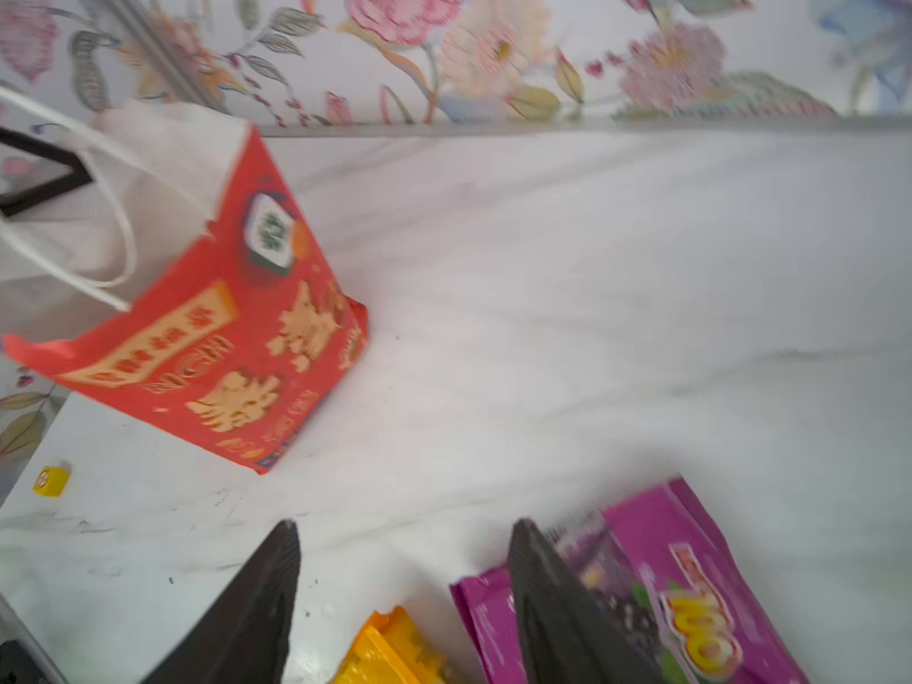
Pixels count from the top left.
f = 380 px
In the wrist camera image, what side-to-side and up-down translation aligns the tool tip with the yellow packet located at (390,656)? 9 mm to the left and 205 mm down, roughly.
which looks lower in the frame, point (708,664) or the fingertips In the frame, point (708,664) appears lower than the fingertips.
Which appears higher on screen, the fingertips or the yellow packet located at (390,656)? The fingertips are higher in the camera image.
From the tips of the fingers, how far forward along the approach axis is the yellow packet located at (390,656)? Looks like 72 mm.
